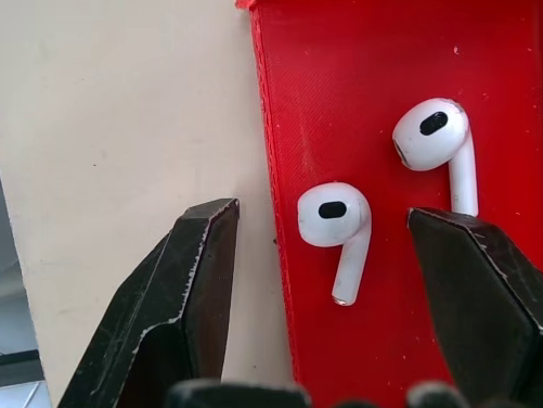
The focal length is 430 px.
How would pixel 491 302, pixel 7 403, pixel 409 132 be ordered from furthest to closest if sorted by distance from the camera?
pixel 7 403, pixel 409 132, pixel 491 302

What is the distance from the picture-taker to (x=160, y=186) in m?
0.11

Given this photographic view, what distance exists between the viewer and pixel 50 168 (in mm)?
113

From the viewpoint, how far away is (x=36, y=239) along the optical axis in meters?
0.12

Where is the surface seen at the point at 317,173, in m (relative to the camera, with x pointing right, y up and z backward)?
(0.012, 0.008, -0.108)

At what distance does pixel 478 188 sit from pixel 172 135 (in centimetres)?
8.0

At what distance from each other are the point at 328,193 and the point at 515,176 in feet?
0.17

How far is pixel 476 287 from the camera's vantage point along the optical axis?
7.3cm

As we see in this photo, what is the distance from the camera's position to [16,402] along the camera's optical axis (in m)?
0.77

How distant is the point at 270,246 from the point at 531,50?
82mm

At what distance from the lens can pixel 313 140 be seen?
0.352 ft

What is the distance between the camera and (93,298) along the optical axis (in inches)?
4.65

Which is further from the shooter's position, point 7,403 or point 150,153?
point 7,403

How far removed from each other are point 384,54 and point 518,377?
75 mm

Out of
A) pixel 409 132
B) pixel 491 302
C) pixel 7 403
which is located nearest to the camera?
pixel 491 302

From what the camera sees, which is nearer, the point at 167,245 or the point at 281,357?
the point at 167,245

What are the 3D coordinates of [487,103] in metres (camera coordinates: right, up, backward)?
(0.055, 0.025, -0.104)

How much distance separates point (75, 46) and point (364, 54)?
0.238ft

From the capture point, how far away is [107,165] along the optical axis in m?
0.11

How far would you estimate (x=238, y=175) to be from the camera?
0.357 feet

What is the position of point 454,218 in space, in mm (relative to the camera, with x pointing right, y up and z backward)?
(39, -3, -88)

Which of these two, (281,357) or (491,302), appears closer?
(491,302)

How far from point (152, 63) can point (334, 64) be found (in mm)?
45
